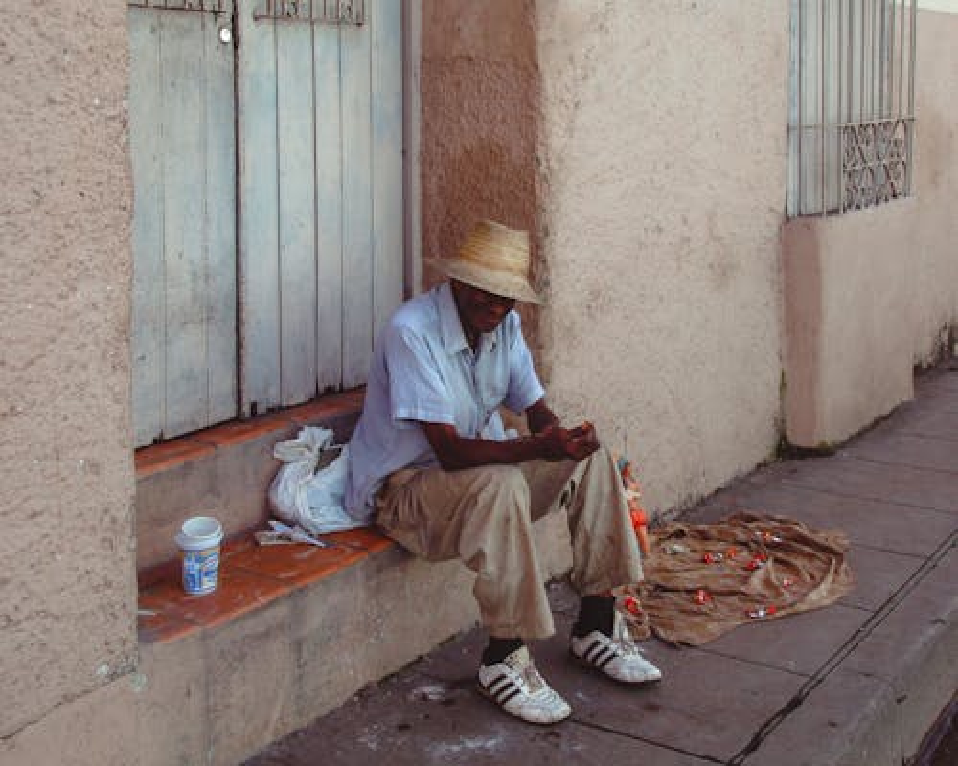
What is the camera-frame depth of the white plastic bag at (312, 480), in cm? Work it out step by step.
Edges: (315, 426), (315, 536)
Physical size parallel to the image plane ≈ 31.6 cm
Size in the image = 536 - 426 = 110 px
Focal length ≈ 1430 px
Distance = focal length · physical size / size in the image = 1430 · 31.6 / 110 = 410.8 cm
